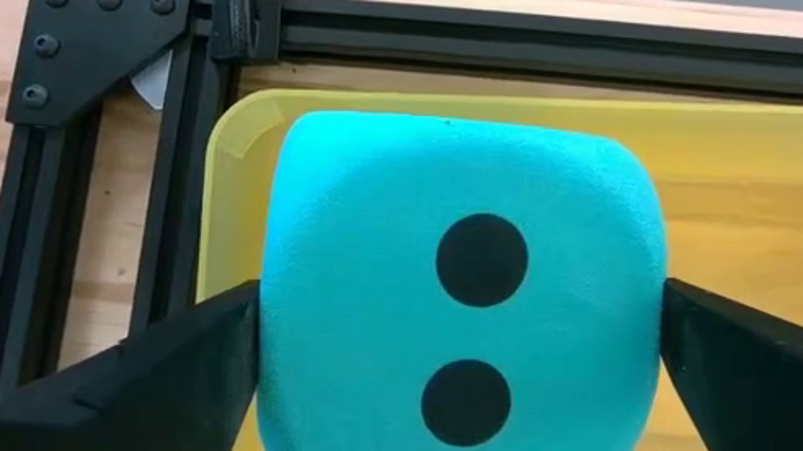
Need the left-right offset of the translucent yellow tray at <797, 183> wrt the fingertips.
Should be 5.6 inches right.
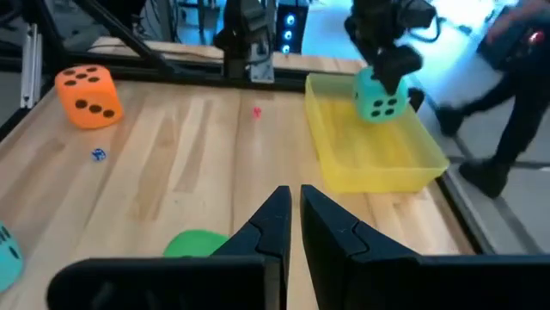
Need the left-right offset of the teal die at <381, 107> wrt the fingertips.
Should be 7.1 inches right.
